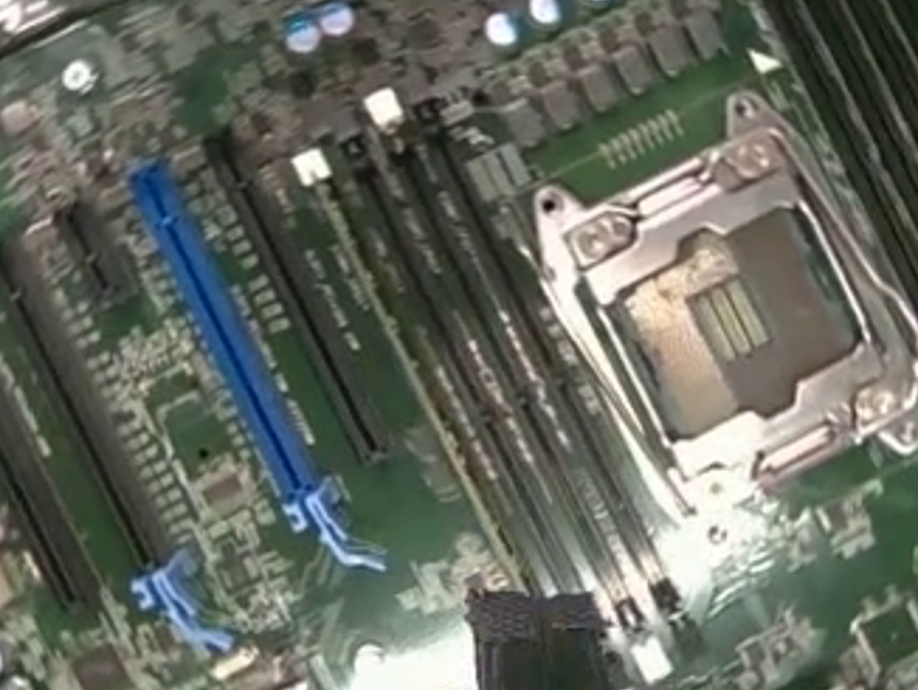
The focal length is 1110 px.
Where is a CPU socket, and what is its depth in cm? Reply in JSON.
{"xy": [750, 333], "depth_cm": 28.6}
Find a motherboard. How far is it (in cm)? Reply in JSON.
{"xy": [561, 221], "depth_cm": 28.5}
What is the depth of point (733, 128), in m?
0.288
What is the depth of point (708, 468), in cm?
28.0
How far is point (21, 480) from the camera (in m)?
0.270
